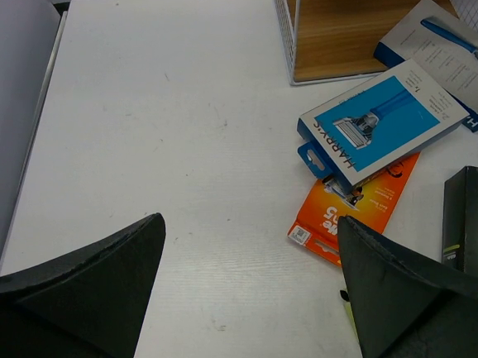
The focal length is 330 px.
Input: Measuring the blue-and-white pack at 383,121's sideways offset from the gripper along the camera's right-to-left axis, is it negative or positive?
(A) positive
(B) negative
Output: B
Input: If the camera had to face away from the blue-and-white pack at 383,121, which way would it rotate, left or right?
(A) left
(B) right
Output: A
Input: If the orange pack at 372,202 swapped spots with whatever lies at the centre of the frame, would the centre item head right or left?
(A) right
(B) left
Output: A
